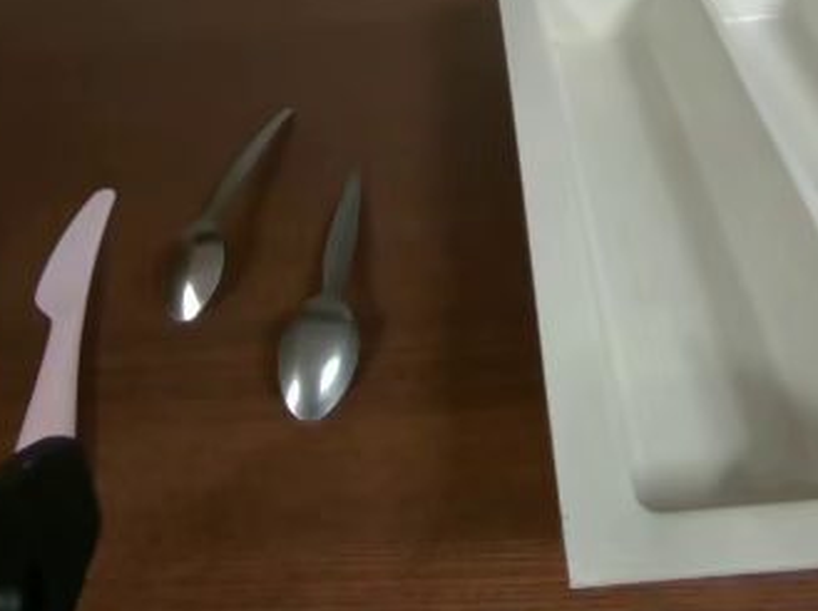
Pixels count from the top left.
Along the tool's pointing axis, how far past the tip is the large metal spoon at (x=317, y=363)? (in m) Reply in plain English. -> Roughly 0.150 m.
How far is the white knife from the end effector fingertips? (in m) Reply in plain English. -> About 0.291 m.
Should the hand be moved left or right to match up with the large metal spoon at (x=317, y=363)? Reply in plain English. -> left
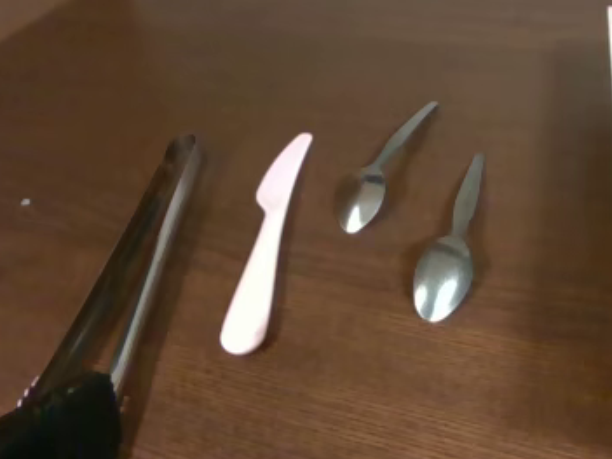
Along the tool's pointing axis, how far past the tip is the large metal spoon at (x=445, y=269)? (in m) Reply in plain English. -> Roughly 0.161 m.
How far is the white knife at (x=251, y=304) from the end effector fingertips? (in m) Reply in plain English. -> About 0.197 m.
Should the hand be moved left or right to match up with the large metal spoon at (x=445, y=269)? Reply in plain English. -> right
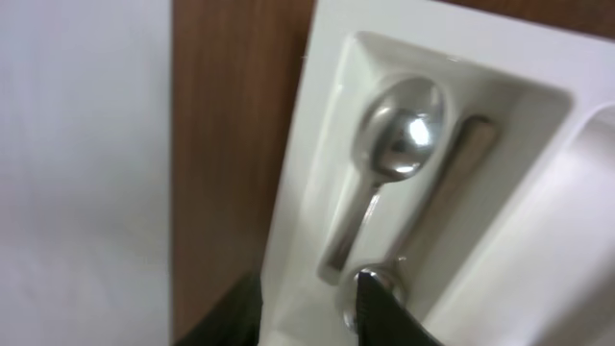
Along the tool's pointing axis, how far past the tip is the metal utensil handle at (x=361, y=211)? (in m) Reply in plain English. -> Roughly 0.127 m.
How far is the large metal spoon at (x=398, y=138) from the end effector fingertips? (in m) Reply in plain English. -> About 0.128 m.
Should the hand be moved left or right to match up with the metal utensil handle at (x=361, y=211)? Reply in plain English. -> right
